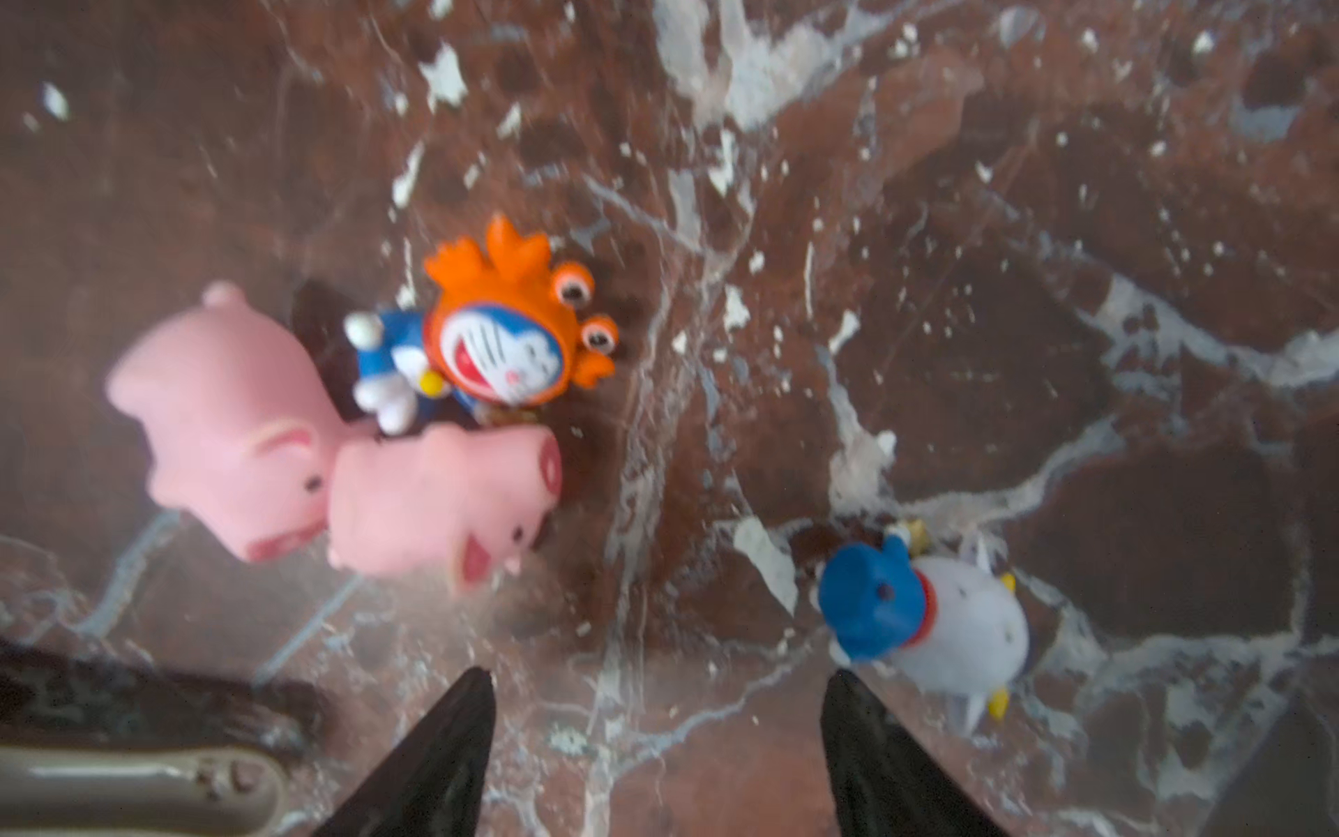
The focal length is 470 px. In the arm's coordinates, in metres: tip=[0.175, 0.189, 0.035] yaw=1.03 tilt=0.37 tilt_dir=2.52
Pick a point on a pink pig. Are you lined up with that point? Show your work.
Pink pig: at (216, 379)
Going straight down, the gripper lands at: (643, 617)
Error right in the picture ≈ -0.079 m
Error up in the picture ≈ 0.058 m
Picture right, in the arm's axes = (cos(yaw), sin(yaw)) = (cos(1.03), sin(1.03)) = (0.515, 0.857)
Picture up, in the arm's axes = (-sin(yaw), cos(yaw)) = (-0.857, 0.515)
Move = error right × picture right + error up × picture up = -0.079 × (0.515, 0.857) + 0.058 × (-0.857, 0.515) = (-0.090, -0.038) m
Target = tip + move = (0.175, 0.189) + (-0.090, -0.038) = (0.085, 0.151) m
Distance to move = √((-0.090)² + (-0.038)²) = 0.098 m
Lined up (within 0.02 m)? 0.098 ≥ 0.02, so no
